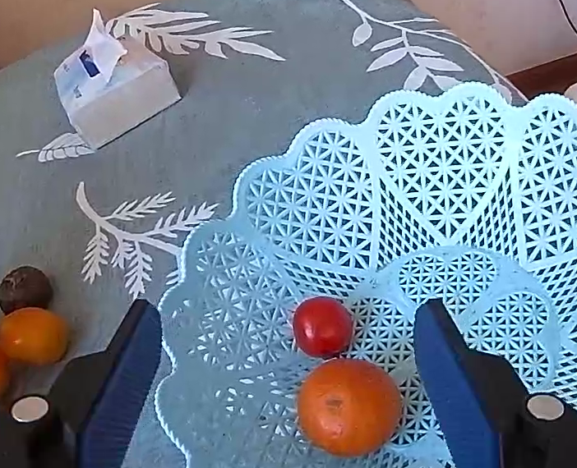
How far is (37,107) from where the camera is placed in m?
0.49

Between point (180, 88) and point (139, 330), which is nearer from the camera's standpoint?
point (139, 330)

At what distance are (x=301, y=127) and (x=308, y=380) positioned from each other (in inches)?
8.04

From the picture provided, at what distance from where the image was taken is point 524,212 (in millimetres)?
221

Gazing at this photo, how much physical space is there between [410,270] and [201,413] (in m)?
0.12

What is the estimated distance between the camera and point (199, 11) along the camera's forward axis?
0.53 metres

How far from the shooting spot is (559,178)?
8.14 inches

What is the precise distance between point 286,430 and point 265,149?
0.20m

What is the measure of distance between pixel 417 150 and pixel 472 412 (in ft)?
0.60

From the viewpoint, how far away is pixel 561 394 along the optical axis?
175mm

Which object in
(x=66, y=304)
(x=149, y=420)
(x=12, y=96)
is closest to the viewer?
(x=149, y=420)

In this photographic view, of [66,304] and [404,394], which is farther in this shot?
[66,304]

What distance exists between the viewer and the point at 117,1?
1062 millimetres

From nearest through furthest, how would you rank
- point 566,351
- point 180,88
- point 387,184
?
1. point 566,351
2. point 387,184
3. point 180,88

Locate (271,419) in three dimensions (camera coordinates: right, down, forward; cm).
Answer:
(-0.7, 7.6, 19.8)

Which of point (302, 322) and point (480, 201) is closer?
point (302, 322)

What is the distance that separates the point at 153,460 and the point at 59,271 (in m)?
0.16

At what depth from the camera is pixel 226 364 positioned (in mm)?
206

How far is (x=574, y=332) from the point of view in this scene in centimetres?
18.7

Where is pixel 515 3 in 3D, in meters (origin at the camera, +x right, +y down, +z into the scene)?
(0.657, -0.644, 1.235)

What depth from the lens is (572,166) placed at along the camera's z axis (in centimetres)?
20.0

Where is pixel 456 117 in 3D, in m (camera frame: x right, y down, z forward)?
(0.082, -0.056, 0.233)

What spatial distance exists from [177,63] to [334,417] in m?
0.40
